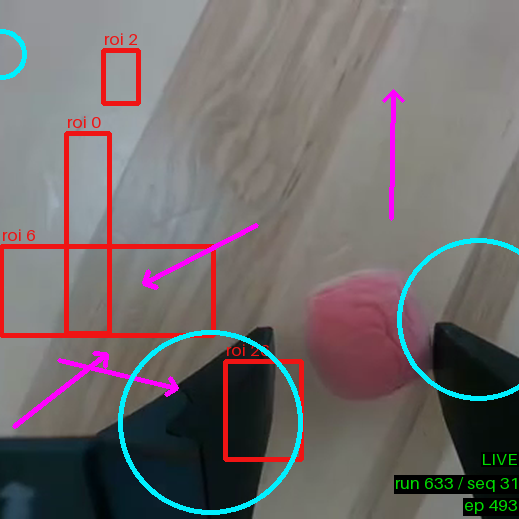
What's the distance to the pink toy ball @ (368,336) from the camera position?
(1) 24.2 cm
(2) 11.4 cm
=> 2
